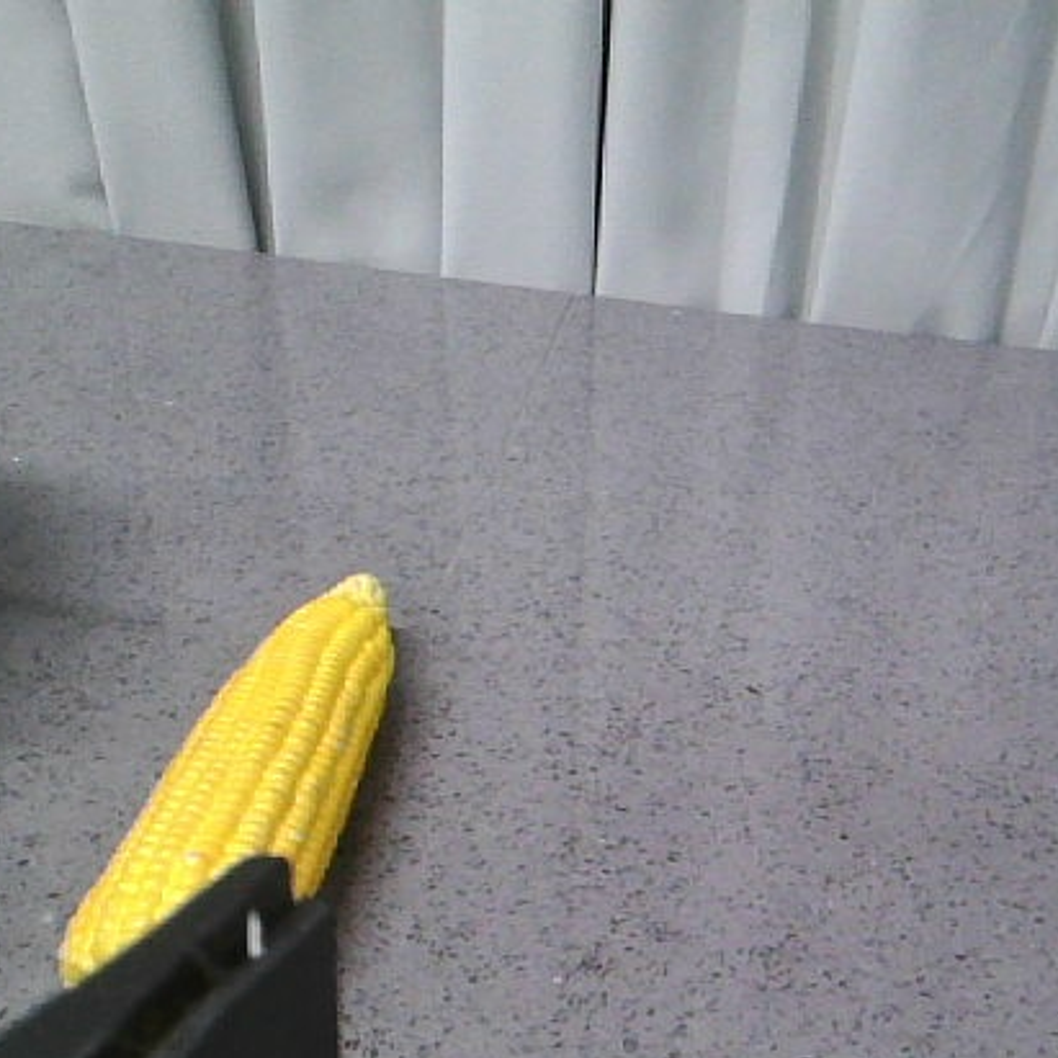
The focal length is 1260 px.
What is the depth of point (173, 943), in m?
0.095
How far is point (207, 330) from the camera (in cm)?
66.5
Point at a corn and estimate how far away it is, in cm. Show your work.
Position in the image: (263, 773)
Edge pixels: (179, 754), (331, 851)
Size in the image = √((331 − 179)² + (851 − 754)²) = 180 px
True size ≈ 4.7 cm
Depth = focal length × true size / size in the image = 1260 × 4.7 / 180 = 32.9 cm
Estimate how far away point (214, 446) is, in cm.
56.5
